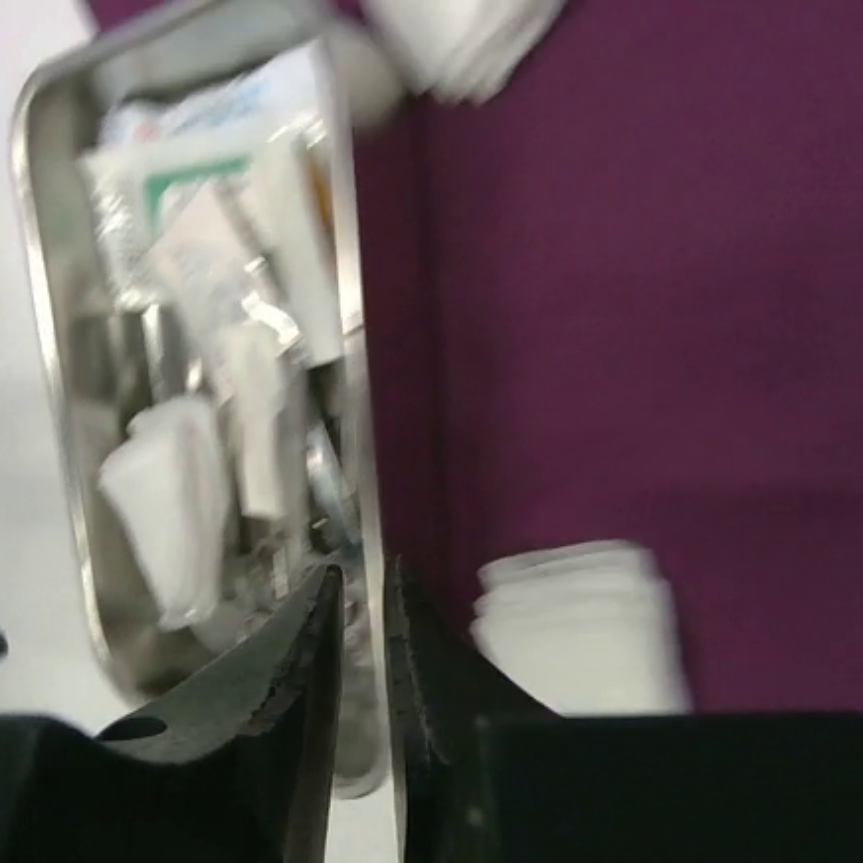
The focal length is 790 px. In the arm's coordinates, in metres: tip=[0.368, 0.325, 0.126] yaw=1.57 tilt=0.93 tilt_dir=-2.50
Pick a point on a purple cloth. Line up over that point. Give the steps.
Purple cloth: at (691, 287)
Spot straight below the gripper: (577, 501)
Error right in the picture ≈ 0.030 m
Error up in the picture ≈ 0.057 m
Picture right, in the arm's axes = (cos(yaw), sin(yaw)) = (cos(1.57), sin(1.57)) = (0.001, 1.000)
Picture up, in the arm's axes = (-sin(yaw), cos(yaw)) = (-1.000, 0.001)
Move = error right × picture right + error up × picture up = 0.030 × (0.001, 1.000) + 0.057 × (-1.000, 0.001) = (-0.057, 0.030) m
New position = tip + move = (0.368, 0.325) + (-0.057, 0.030) = (0.311, 0.355) m
Distance to move = √((-0.057)² + 0.030²) = 0.064 m
Lined up to begin with (within 0.02 m)? 0.064 ≥ 0.02, so no
